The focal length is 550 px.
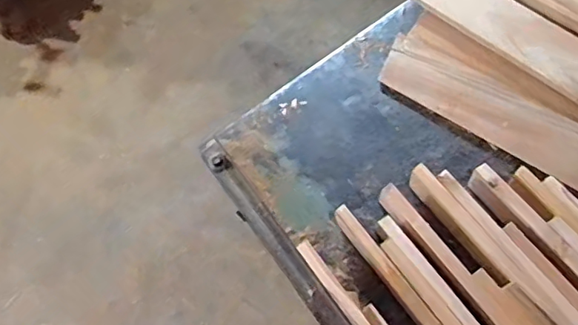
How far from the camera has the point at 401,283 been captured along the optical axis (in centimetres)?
56.5

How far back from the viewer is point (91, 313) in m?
1.51

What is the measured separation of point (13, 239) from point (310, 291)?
1266 millimetres

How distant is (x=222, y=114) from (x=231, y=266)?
1.574 ft

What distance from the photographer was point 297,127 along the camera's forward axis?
71.2cm

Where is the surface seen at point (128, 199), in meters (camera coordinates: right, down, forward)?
(-0.439, 0.098, 1.564)

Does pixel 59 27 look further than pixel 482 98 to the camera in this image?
Yes

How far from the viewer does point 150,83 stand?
1712 millimetres

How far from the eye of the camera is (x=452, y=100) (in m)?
0.67

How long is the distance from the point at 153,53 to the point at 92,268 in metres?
0.66

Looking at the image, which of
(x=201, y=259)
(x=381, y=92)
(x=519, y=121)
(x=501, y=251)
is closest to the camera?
(x=501, y=251)

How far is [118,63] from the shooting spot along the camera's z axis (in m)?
1.75

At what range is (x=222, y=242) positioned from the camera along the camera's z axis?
1445 mm

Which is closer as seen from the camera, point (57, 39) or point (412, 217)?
point (412, 217)

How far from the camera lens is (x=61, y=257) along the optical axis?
1.58m

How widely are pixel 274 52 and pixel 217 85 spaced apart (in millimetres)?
204

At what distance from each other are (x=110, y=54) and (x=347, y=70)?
1.23 metres

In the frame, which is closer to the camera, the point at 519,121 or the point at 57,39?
the point at 519,121

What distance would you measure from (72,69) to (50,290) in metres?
0.67

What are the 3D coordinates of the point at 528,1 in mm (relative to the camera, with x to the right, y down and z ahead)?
(297, -200, 649)

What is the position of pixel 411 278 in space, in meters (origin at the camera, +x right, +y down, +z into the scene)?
(0.127, 0.118, 0.563)

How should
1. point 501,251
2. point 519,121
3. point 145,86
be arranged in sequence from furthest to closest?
point 145,86 > point 519,121 > point 501,251

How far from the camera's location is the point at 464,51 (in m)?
0.67
